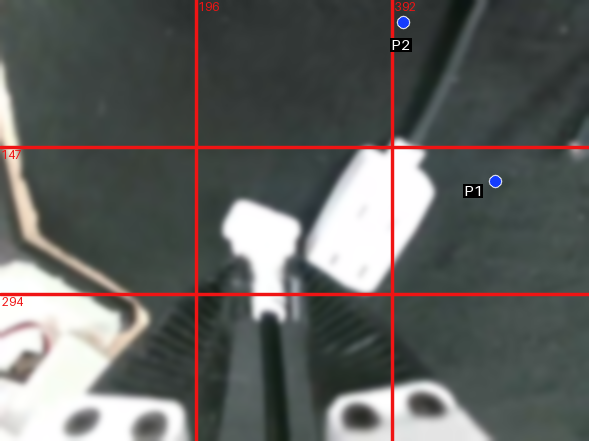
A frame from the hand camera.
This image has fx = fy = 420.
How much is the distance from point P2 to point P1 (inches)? 2.7
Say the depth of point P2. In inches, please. 5.2
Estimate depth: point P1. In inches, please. 6.1
